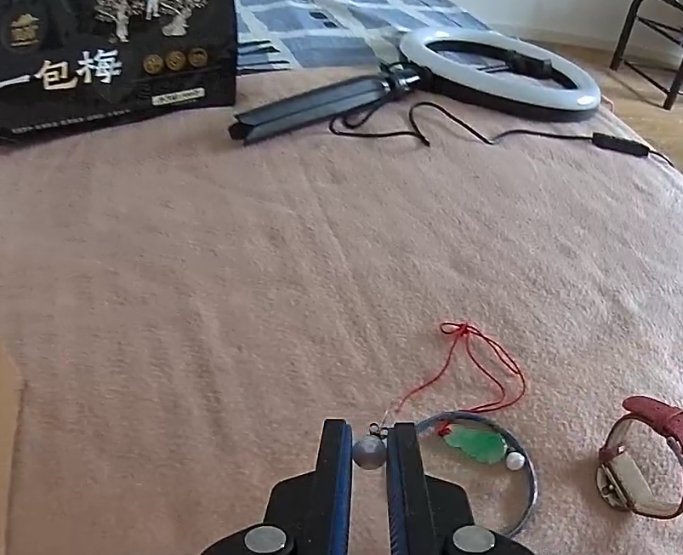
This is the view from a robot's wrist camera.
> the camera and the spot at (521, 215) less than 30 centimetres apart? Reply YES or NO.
NO
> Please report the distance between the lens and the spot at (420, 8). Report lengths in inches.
approximately 33.8 inches
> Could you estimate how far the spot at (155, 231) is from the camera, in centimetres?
approximately 33.1 centimetres
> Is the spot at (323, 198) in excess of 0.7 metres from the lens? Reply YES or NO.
NO
